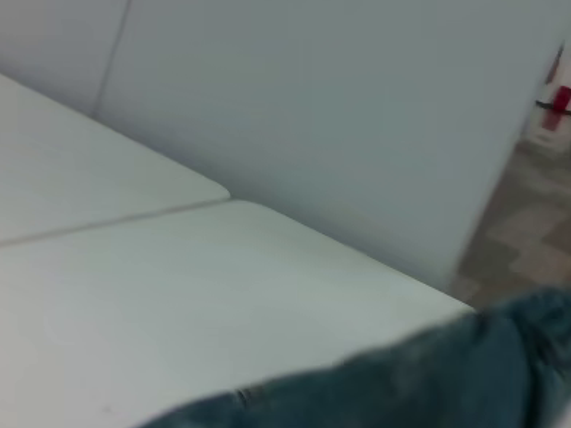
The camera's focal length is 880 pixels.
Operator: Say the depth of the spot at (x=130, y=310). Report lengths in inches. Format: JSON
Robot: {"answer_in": 19.3}
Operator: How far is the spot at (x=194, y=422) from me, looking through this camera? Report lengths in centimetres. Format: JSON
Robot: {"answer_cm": 37.2}
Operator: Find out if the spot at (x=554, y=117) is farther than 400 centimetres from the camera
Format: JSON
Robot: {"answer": true}
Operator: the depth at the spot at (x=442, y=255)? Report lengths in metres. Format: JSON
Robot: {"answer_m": 0.751}
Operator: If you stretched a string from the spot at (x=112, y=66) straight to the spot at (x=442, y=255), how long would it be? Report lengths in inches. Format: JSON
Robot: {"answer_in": 14.3}
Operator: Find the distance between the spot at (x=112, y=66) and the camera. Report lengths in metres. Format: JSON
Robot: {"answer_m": 0.856}
